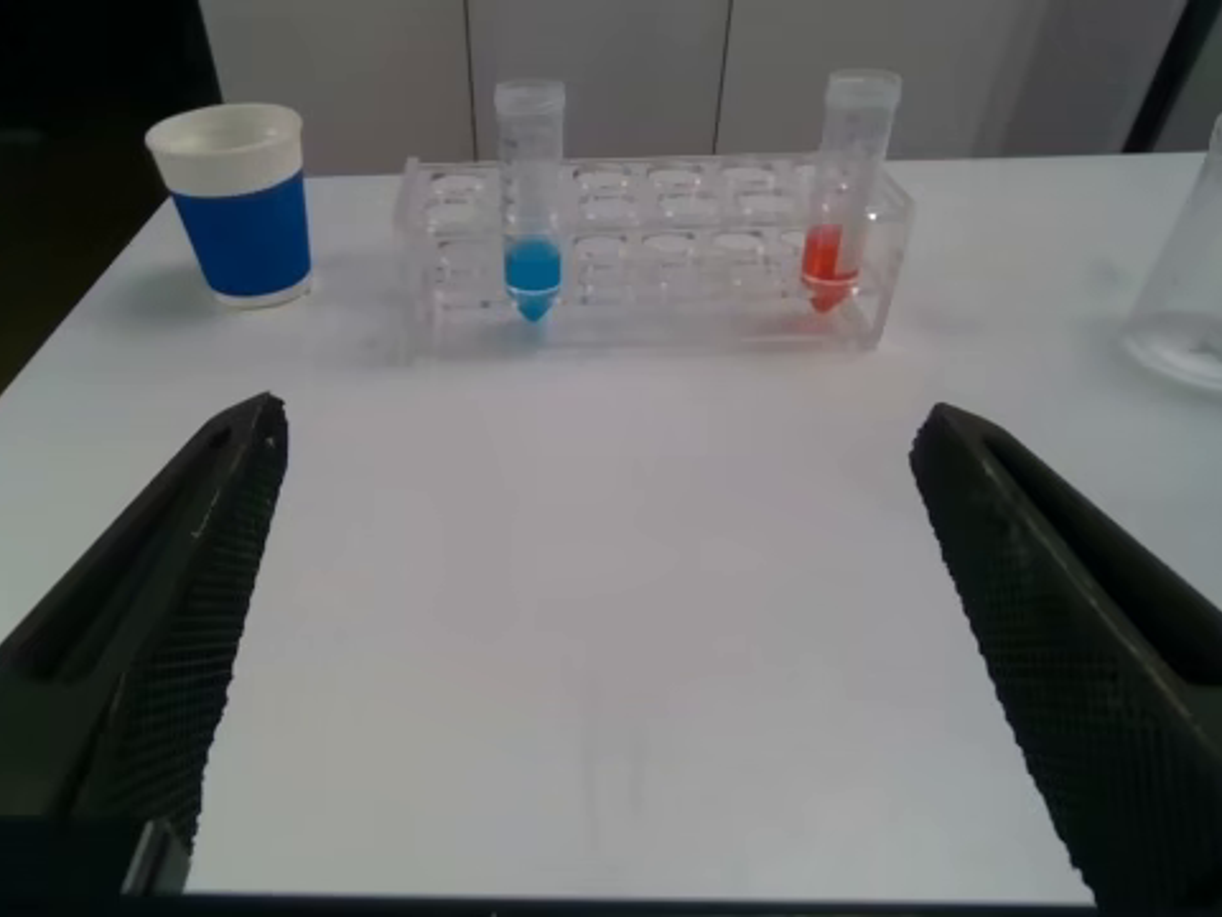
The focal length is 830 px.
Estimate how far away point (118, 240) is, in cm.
232.3
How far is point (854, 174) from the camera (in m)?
0.38
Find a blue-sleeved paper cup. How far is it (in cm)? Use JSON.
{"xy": [258, 215], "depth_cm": 42.6}
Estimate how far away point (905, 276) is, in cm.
46.9
